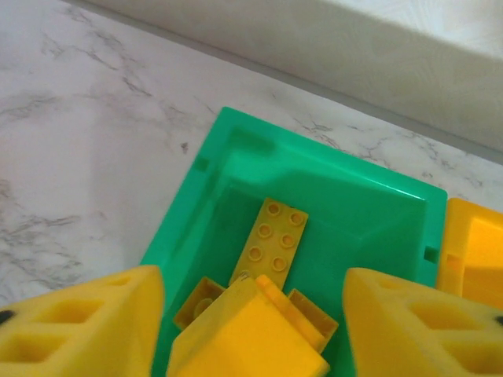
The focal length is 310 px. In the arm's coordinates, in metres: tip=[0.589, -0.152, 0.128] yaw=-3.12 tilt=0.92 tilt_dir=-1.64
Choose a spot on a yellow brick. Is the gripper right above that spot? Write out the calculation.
Yellow brick: pixel (207, 292)
Where the gripper would land: (231, 300)
Error right in the picture ≈ -0.016 m
Error up in the picture ≈ 0.002 m
Picture right, in the arm's axes = (cos(yaw), sin(yaw)) = (cos(-3.12), sin(-3.12)) = (-1.000, -0.022)
Picture up, in the arm's axes = (-sin(yaw), cos(yaw)) = (0.022, -1.000)
Move = error right · picture right + error up · picture up = -0.016 · (-1.000, -0.022) + 0.002 · (0.022, -1.000) = (0.016, -0.002) m
Target = tip + move = (0.589, -0.152) + (0.016, -0.002) = (0.605, -0.154) m
Distance to move = √(0.016² + (-0.002)²) = 0.016 m
Lined up (within 0.02 m)? 0.016 < 0.02, so yes
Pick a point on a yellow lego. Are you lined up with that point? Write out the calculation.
Yellow lego: pixel (268, 254)
Where the gripper would land: (231, 300)
Error right in the picture ≈ 0.019 m
Error up in the picture ≈ 0.024 m
Picture right, in the arm's axes = (cos(yaw), sin(yaw)) = (cos(-3.12), sin(-3.12)) = (-1.000, -0.022)
Picture up, in the arm's axes = (-sin(yaw), cos(yaw)) = (0.022, -1.000)
Move = error right · picture right + error up · picture up = 0.019 · (-1.000, -0.022) + 0.024 · (0.022, -1.000) = (-0.018, -0.024) m
Target = tip + move = (0.589, -0.152) + (-0.018, -0.024) = (0.571, -0.176) m
Distance to move = √((-0.018)² + (-0.024)²) = 0.030 m
Lined up (within 0.02 m)? 0.030 ≥ 0.02, so no
